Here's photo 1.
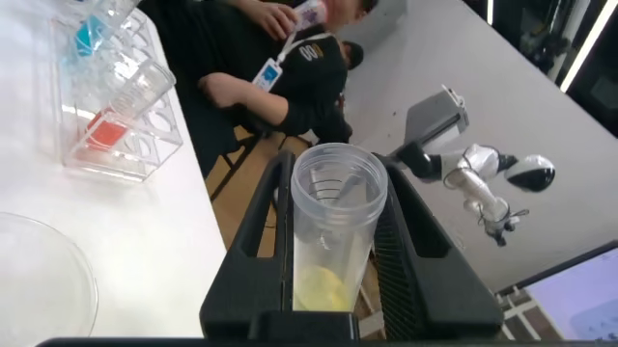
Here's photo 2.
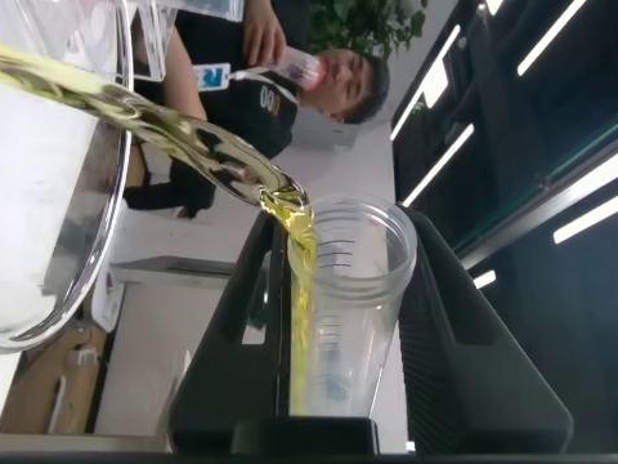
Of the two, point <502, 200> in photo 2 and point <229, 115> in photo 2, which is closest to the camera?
point <229, 115> in photo 2
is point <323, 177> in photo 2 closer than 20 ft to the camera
yep
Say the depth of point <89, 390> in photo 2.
approx. 8.8 ft
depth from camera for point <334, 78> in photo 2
approx. 3.7 ft
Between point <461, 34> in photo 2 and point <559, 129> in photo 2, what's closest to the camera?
point <559, 129> in photo 2
